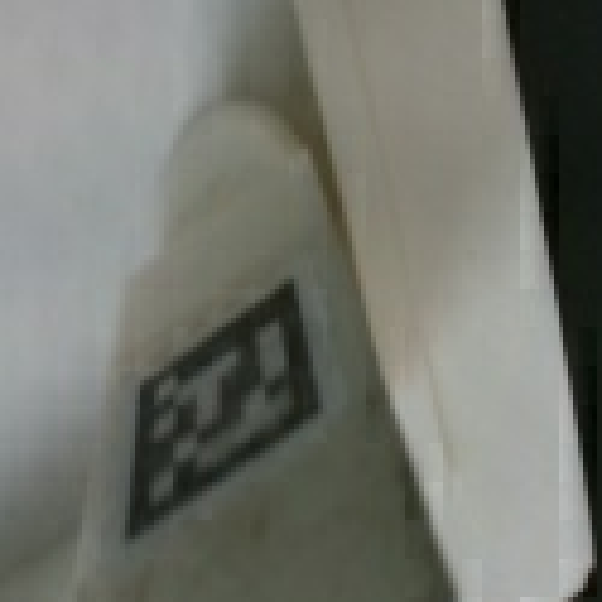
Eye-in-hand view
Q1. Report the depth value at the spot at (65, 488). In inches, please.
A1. approximately 5.9 in

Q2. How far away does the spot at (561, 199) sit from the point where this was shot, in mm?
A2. approximately 152 mm

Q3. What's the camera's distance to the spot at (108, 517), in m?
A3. approximately 0.078 m

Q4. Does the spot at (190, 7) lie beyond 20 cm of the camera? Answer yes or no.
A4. no

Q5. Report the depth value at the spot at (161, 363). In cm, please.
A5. approximately 9.4 cm

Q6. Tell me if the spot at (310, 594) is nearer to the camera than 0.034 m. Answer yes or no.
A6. no

